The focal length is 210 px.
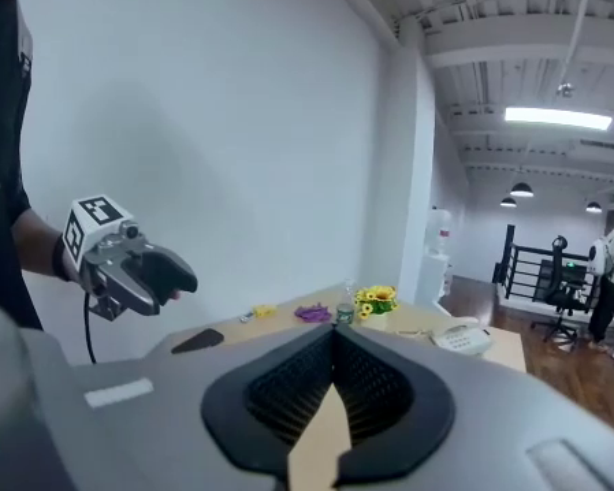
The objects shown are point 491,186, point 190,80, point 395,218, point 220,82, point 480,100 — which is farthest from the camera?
point 491,186

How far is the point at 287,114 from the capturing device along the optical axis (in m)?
0.793

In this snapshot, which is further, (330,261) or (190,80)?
(330,261)

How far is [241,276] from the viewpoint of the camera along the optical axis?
2.710ft

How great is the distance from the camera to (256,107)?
0.695 meters

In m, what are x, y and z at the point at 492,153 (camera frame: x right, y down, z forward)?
(4.036, -1.960, 3.168)

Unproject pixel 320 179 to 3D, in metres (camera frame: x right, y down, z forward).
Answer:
(0.065, -0.332, 1.010)

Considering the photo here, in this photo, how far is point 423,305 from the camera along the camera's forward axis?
1.869 m

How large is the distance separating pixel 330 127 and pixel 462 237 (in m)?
5.486

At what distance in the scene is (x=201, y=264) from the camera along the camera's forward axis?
708 mm

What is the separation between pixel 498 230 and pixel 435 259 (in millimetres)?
4325

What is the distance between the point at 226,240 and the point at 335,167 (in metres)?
0.679

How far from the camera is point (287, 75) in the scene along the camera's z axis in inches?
28.94

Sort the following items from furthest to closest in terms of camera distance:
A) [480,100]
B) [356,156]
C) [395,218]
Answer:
[480,100]
[395,218]
[356,156]

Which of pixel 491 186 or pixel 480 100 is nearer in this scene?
pixel 480 100

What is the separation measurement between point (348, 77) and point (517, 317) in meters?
3.564

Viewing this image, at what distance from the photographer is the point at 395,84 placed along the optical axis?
1.200m

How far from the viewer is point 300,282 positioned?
1061 millimetres

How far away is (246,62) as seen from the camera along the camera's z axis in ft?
1.999

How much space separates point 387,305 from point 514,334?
0.627m

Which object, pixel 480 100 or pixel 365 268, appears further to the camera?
pixel 480 100

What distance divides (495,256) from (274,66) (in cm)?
610.6

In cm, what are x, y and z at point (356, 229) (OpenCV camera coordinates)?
(32.0, -10.6, 131.5)
